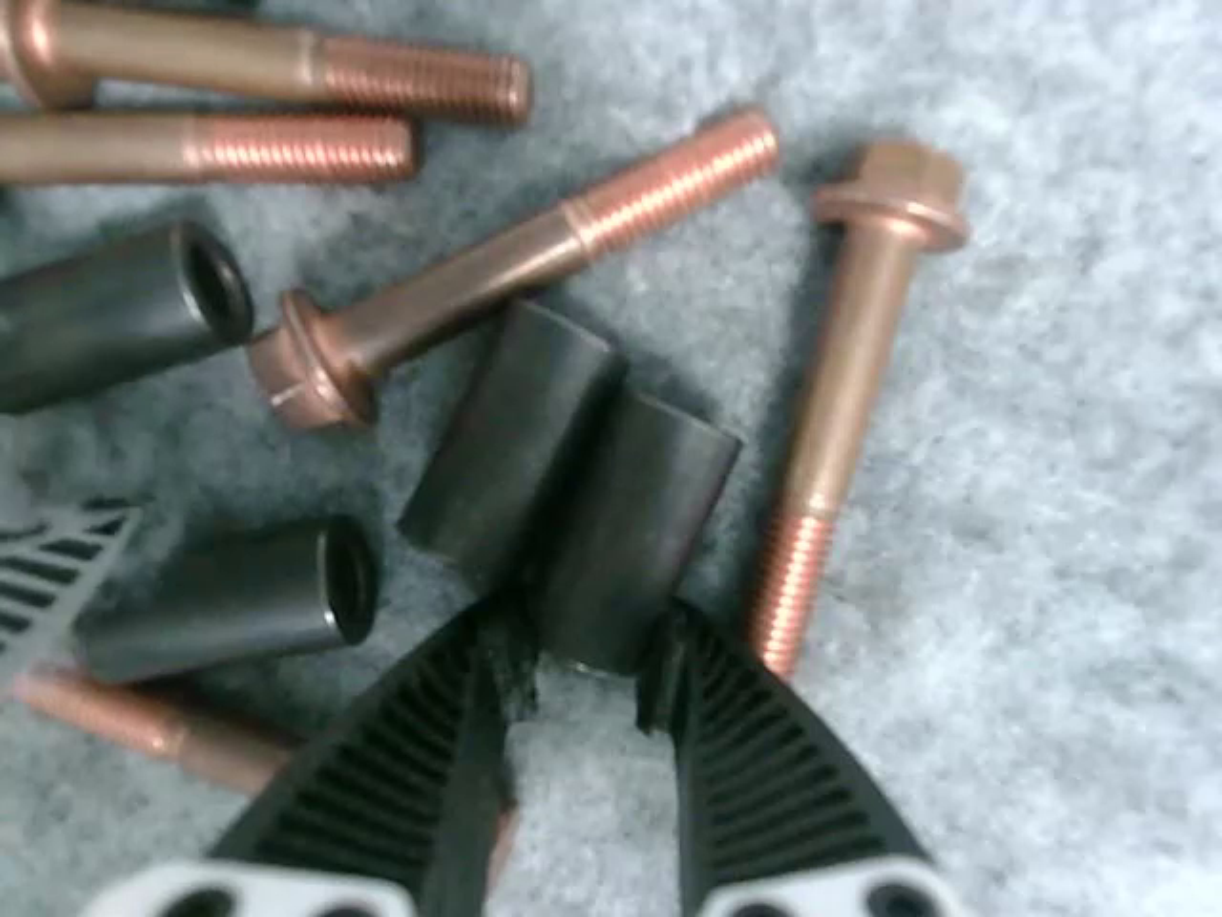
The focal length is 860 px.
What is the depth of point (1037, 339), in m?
0.125
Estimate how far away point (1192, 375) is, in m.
0.123
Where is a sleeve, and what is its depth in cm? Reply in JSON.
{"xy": [640, 518], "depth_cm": 11.4}
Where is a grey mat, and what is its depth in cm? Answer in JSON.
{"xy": [1070, 575], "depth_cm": 12.8}
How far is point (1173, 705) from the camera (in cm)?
12.8
